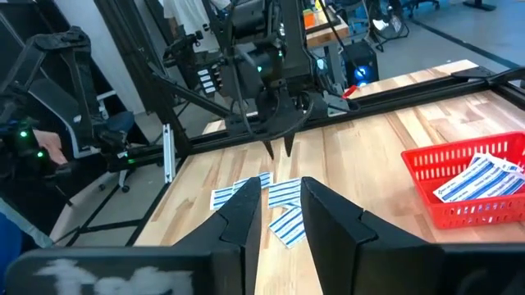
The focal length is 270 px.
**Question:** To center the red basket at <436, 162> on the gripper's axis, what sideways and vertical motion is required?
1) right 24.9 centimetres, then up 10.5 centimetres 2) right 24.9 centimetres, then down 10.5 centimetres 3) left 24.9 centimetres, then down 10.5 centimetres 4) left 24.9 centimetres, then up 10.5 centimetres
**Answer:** 2)

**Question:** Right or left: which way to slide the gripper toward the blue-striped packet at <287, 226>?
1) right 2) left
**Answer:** 1)

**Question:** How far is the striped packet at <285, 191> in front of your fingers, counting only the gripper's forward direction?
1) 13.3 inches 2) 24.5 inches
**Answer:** 1)

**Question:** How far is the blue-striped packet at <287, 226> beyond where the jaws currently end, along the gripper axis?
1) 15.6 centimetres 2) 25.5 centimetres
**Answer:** 2)

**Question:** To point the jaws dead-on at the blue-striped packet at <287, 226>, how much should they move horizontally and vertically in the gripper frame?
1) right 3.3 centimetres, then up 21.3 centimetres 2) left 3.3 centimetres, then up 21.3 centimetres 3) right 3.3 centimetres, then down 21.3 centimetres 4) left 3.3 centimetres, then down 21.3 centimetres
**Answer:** 3)

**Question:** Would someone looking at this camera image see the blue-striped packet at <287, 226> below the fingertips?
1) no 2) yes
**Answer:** 2)

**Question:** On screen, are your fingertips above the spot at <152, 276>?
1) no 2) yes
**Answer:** 2)

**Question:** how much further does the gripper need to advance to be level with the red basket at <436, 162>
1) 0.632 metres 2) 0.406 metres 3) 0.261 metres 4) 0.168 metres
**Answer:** 3)

